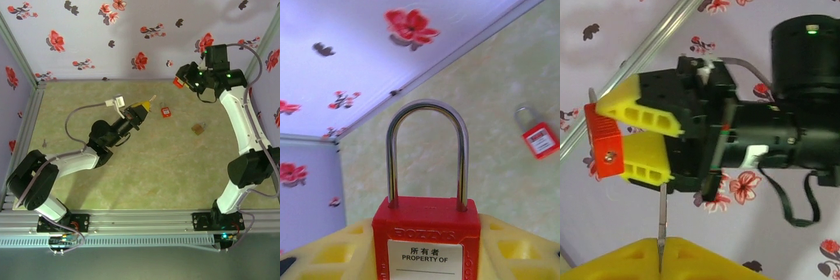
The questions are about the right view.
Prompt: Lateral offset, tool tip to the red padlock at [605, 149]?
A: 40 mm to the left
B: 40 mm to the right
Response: A

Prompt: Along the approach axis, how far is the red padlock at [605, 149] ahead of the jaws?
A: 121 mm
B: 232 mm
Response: A

